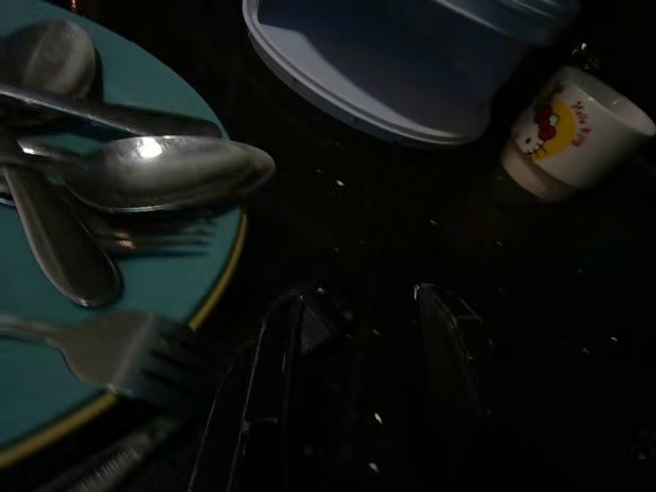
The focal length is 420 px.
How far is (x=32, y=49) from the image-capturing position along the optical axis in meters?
0.182

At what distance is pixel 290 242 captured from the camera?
19.9cm

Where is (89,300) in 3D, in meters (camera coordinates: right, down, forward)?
(-0.069, 0.018, 0.118)

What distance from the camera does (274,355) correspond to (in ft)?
0.276

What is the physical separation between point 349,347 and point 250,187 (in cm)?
7.8

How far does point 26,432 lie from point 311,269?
12.0 centimetres

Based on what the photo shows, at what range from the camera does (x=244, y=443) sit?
0.065 metres

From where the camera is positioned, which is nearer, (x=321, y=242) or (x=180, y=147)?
(x=180, y=147)

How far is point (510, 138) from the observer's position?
36.1 centimetres

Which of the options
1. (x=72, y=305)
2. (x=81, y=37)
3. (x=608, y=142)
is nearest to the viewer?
(x=72, y=305)

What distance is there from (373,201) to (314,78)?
109 millimetres

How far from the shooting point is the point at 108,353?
10.5 cm

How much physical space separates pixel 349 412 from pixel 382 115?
21.4 cm

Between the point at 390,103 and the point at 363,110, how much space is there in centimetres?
3.2

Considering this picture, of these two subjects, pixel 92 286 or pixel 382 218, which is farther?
pixel 382 218

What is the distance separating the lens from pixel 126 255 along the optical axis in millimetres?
137

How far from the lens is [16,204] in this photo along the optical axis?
0.420 ft

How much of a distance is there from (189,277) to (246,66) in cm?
21.8

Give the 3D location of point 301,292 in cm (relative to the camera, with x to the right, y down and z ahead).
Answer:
(-1.2, 2.4, 18.1)

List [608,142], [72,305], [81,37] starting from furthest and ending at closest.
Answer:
[608,142]
[81,37]
[72,305]

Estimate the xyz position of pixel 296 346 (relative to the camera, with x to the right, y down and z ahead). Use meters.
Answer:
(-0.007, 0.024, 0.089)

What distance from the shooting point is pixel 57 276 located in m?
0.119

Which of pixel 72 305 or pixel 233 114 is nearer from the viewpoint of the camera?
pixel 72 305
